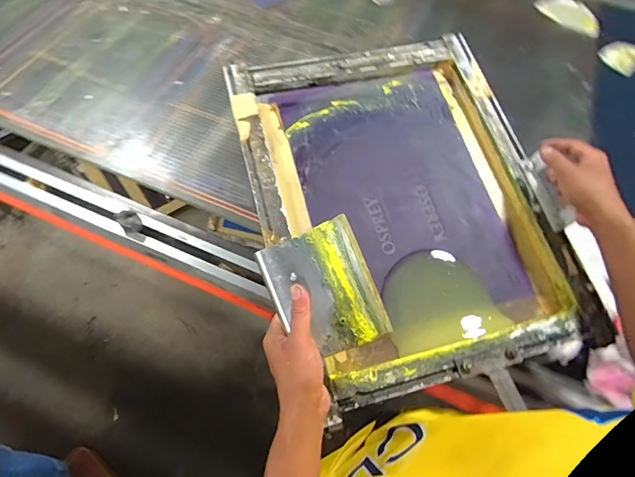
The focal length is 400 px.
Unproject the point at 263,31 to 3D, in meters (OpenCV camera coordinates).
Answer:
(-0.138, -0.524, 1.017)

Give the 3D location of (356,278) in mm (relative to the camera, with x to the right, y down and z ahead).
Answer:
(43, 44, 435)

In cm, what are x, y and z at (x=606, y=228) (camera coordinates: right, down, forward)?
(36.1, -1.3, 49.9)

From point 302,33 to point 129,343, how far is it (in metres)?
1.189

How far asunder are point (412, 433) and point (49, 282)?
1.568m

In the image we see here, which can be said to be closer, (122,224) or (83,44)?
(122,224)

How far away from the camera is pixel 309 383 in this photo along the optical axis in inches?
15.41

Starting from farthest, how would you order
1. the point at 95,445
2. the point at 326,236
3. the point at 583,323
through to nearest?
the point at 95,445 > the point at 583,323 > the point at 326,236

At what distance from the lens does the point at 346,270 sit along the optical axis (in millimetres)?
436

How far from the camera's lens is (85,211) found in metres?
0.718

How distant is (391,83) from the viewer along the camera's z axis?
0.684 m

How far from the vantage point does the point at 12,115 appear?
0.863 m

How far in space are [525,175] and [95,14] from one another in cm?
107.7

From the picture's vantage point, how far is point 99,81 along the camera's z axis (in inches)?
36.00

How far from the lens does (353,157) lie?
63.0cm

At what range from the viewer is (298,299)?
16.65 inches

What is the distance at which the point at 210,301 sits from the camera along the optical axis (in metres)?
1.490

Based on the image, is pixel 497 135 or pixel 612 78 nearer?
pixel 497 135

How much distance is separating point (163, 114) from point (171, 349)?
89.6 cm

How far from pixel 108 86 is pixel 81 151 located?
0.196m

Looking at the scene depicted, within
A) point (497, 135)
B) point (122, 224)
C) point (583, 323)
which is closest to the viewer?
point (583, 323)

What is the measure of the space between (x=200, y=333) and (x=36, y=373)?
0.559 metres

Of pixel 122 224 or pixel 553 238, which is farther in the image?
pixel 122 224
